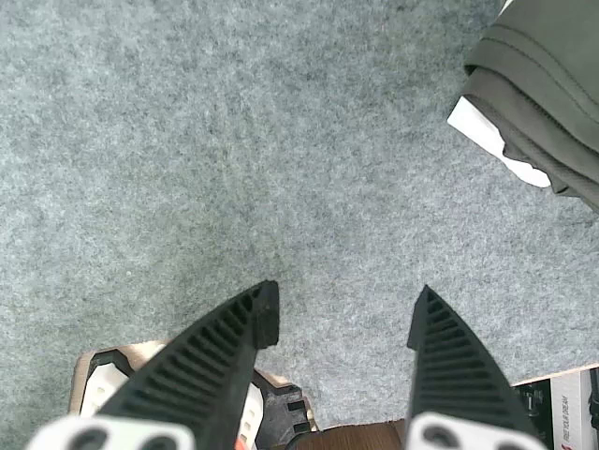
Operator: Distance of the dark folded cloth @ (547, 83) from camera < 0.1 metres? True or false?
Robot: false
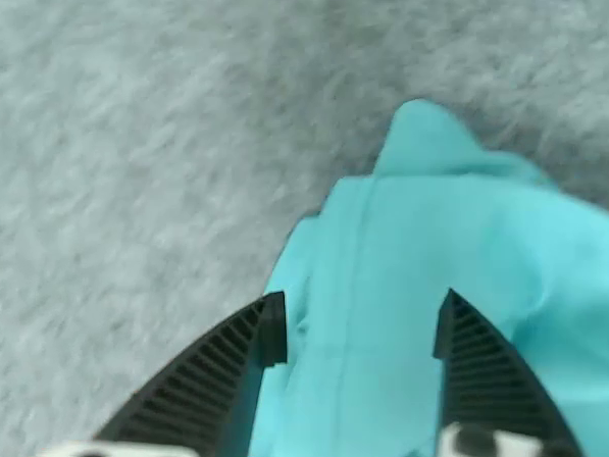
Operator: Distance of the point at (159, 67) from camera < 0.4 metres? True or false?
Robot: true
